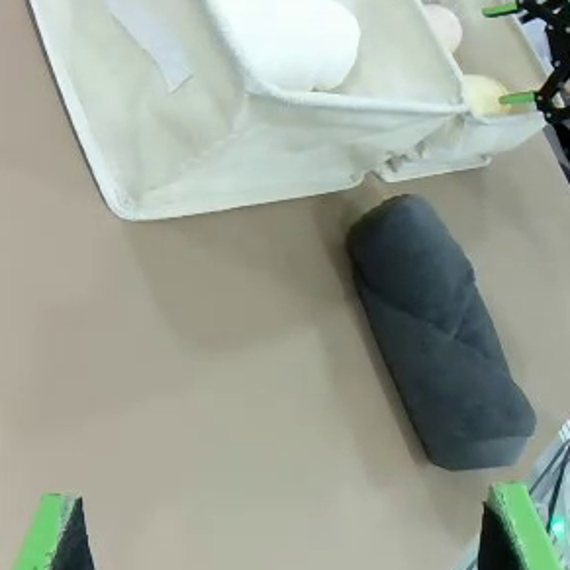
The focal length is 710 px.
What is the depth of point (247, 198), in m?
0.51
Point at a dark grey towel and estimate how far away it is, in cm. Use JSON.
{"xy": [475, 422], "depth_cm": 50.2}
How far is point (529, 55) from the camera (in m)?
0.79
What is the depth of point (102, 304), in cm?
39.8
